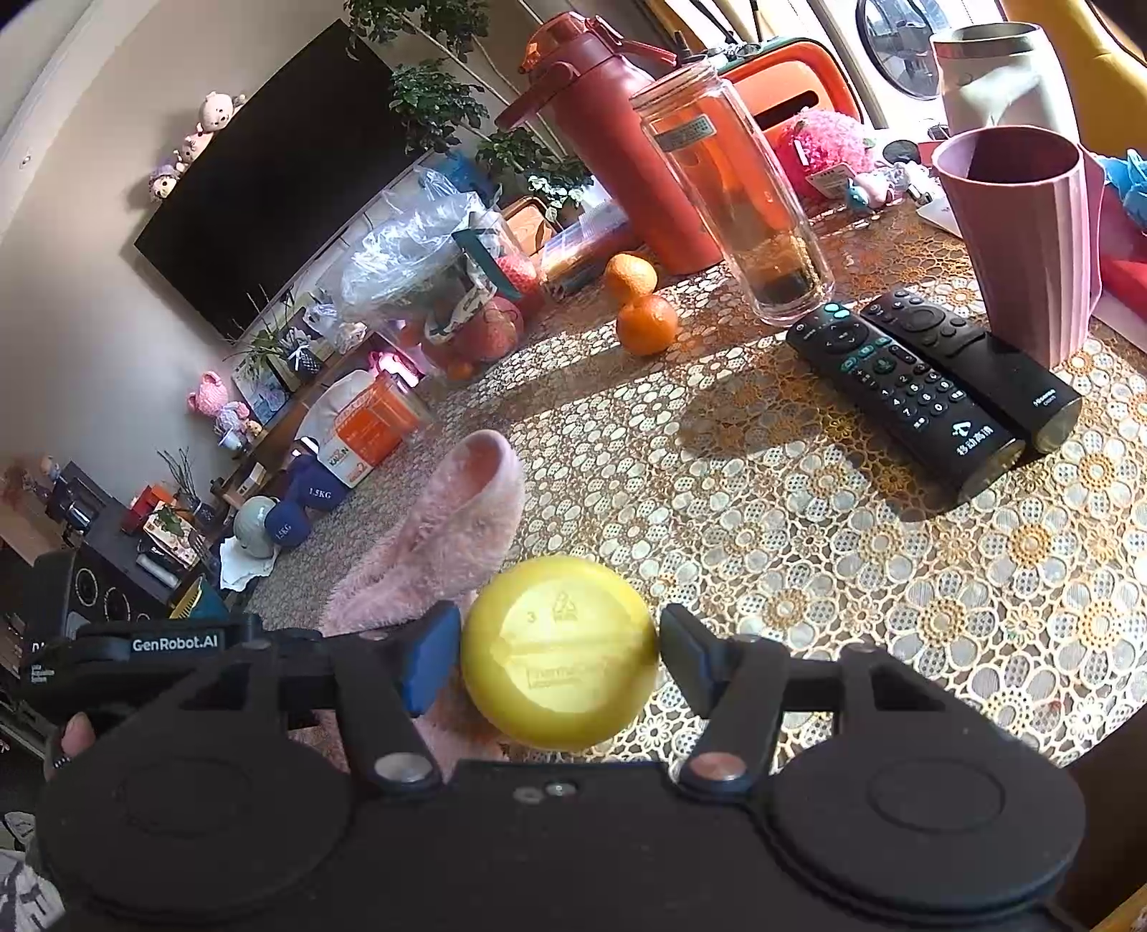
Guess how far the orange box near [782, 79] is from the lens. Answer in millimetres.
371 mm.

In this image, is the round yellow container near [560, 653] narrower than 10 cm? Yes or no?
Yes.

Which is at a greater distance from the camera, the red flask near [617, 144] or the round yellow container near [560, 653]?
The red flask.

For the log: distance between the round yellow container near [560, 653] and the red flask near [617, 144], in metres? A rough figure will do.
0.42 m.

